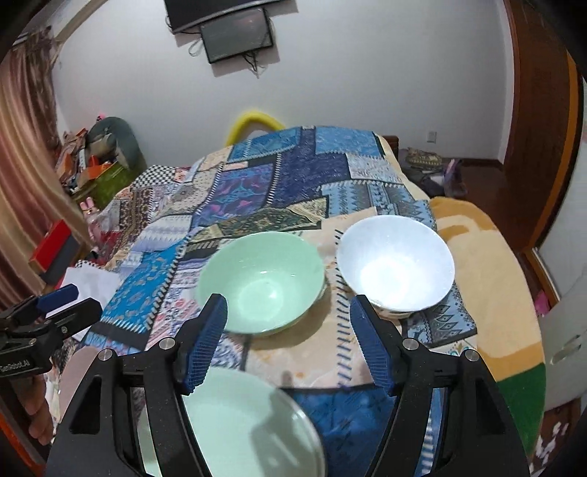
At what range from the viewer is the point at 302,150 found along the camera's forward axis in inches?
24.21

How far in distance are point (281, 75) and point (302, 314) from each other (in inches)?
54.44

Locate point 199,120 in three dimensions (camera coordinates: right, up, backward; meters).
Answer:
(-0.585, 0.819, -1.269)

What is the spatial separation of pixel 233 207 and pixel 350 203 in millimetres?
280

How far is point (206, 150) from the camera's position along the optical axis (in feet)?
4.687

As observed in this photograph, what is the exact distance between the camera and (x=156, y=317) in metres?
0.288

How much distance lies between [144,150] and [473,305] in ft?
6.322

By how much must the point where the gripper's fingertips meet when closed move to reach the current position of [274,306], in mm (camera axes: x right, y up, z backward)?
(-16, -37, -133)

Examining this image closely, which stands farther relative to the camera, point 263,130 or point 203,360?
point 263,130

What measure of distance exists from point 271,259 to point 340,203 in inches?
8.21

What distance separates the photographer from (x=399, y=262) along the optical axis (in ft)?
0.884

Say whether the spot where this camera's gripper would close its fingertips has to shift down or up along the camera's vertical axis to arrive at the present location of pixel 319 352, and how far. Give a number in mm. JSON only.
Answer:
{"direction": "down", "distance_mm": 72}

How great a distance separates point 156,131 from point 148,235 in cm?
120.9

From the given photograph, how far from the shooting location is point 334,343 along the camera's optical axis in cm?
21.1

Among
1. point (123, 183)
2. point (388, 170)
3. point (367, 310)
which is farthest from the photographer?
point (123, 183)

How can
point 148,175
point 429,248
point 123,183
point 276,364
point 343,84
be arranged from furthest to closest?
point 123,183, point 343,84, point 148,175, point 429,248, point 276,364

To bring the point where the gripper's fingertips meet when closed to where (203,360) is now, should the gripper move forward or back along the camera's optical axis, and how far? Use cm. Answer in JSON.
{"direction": "back", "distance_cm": 5.1}

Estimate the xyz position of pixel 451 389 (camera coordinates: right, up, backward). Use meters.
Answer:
(0.061, -0.054, -0.054)

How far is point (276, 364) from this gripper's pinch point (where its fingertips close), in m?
0.110

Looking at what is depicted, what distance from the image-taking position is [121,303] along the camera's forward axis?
316 millimetres

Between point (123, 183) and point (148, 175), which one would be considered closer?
point (148, 175)

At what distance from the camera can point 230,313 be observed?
0.261m

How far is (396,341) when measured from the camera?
0.073m

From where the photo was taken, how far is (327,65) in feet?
3.352

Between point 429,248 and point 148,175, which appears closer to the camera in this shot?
point 429,248

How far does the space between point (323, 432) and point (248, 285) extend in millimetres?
201

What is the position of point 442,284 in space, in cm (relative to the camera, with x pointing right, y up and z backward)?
(16.9, -4.4, -20.1)
